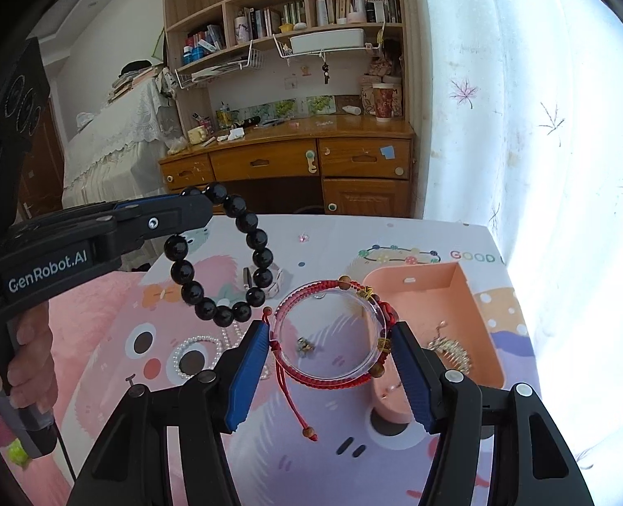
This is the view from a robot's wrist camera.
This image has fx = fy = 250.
**Question:** Please compare the spot at pixel (274,435) and the spot at pixel (437,406) and say which is nearer to the camera. Tell me briefly.
**Answer:** It's the spot at pixel (437,406).

**Question:** What's the distance to the spot at pixel (314,372) from the camera position? Tell me briefly.
**Answer:** Estimated at 0.259 metres.

**Question:** Estimate the distance from the camera to the spot at pixel (416,437). Tell me briefly.
**Answer:** Depth: 0.180 metres.

**Question:** Can you measure the spot at pixel (437,406) to the spot at pixel (187,239)? Tell me briefly.
**Answer:** About 0.570 metres.

